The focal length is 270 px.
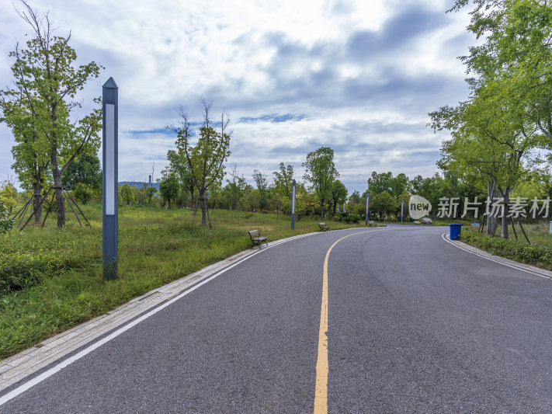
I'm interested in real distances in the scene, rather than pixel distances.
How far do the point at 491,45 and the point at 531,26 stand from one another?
8.10 meters

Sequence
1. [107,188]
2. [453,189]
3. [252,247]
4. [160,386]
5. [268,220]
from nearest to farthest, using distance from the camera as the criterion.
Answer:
[160,386] < [107,188] < [252,247] < [268,220] < [453,189]

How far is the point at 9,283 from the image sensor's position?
526 cm

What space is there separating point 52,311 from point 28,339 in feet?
2.53

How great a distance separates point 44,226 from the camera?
15034mm

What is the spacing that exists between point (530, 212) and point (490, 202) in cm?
4716

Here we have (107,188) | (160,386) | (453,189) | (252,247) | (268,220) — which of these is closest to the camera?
(160,386)

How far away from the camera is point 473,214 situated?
64273 millimetres

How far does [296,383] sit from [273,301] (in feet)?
8.17

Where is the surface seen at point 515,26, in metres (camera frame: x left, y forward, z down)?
(-6.96, 7.95, -5.26)

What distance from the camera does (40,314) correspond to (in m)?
4.05

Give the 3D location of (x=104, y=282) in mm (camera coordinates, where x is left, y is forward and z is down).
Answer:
(3793, 5824, 1662)

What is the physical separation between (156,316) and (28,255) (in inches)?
166

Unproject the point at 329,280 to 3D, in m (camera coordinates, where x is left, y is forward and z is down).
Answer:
(-1.37, 6.92, 1.90)

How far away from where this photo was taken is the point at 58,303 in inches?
171

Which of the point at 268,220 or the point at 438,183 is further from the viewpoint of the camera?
the point at 438,183

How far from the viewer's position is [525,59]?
851 centimetres

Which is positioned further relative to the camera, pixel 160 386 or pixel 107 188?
pixel 107 188

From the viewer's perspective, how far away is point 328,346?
141 inches

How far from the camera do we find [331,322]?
4334 mm

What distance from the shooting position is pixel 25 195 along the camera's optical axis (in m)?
26.3

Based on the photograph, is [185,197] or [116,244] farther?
[185,197]

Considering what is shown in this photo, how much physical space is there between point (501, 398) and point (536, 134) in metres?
15.8
